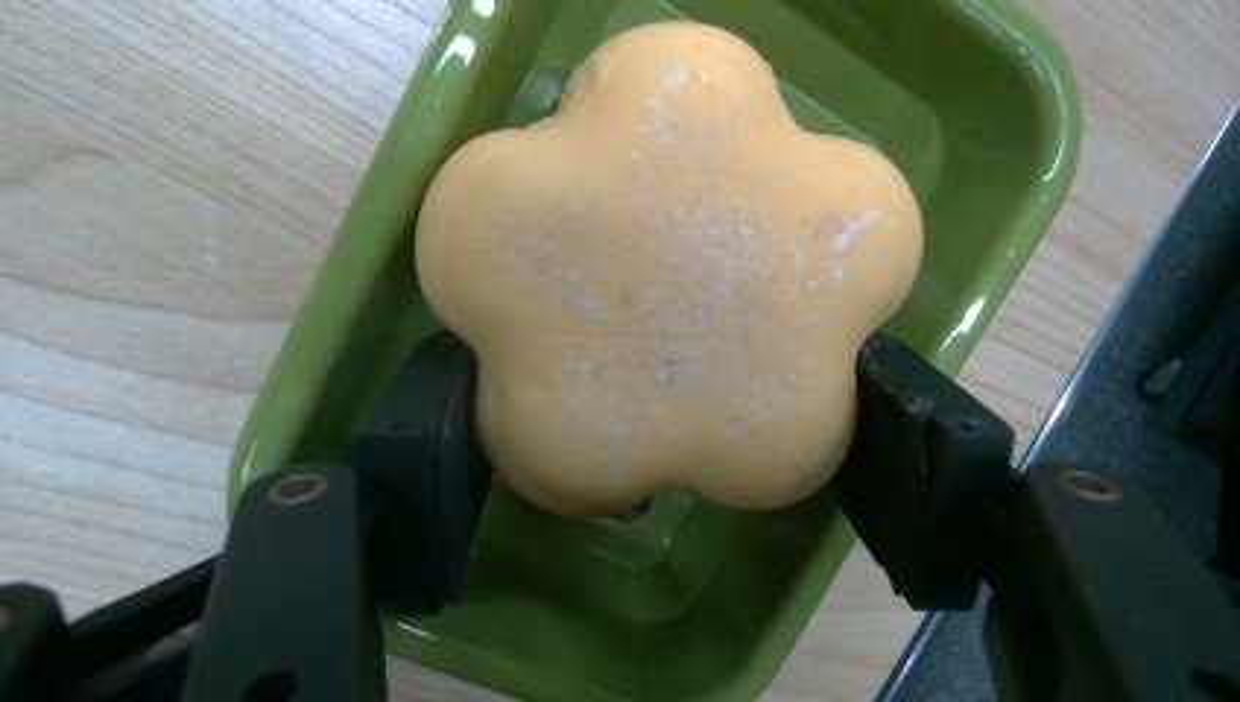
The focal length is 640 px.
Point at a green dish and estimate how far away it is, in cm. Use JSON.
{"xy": [653, 606], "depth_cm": 12.7}
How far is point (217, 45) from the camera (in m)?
0.109
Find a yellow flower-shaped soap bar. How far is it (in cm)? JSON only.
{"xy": [668, 241], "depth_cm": 7.1}
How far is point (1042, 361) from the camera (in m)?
0.149
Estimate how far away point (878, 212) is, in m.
0.075
